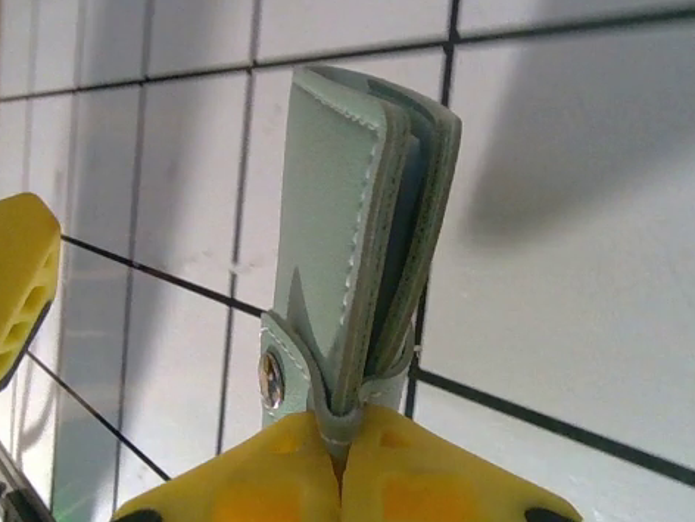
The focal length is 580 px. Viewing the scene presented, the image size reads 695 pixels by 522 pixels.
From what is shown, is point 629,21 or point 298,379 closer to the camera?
point 298,379

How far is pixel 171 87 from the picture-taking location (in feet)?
0.940

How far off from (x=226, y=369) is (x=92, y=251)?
0.521 feet

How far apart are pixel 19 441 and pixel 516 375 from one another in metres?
0.454

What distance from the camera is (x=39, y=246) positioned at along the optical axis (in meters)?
0.173

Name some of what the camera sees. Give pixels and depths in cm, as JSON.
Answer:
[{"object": "card holder", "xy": [348, 213], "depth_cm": 7.5}, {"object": "white tiled table", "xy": [620, 154], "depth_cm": 13.8}]

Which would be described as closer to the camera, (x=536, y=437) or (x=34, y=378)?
(x=536, y=437)

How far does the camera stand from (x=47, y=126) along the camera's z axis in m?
0.414

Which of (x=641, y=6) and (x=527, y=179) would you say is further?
(x=527, y=179)

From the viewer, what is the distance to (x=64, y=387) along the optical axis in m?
0.396

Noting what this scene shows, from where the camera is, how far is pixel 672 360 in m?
0.132

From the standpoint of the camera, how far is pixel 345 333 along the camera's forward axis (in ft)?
0.257

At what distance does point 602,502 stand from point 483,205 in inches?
3.13

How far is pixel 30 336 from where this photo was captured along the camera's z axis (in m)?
0.189

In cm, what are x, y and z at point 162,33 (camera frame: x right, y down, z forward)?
(-9.6, -11.8, 29.2)

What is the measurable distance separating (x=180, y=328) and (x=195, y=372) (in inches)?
0.94

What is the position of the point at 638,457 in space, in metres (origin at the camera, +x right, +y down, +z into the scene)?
(0.067, 0.045, 0.138)

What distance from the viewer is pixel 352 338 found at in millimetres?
78
